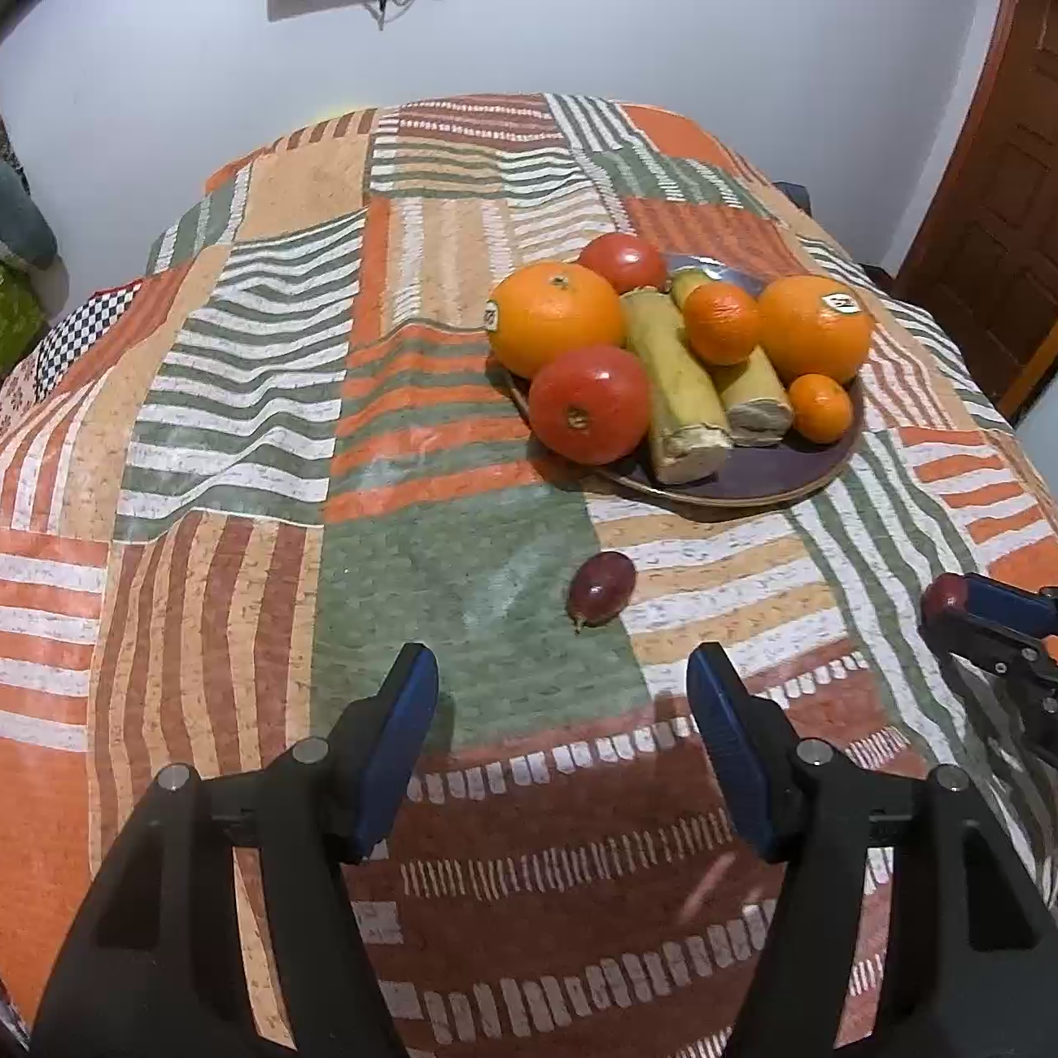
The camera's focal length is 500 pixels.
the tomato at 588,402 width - 0.04 meters.
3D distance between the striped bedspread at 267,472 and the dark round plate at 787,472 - 0.23 meters.
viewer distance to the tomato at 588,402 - 0.17 meters.
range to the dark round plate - 0.21 meters.
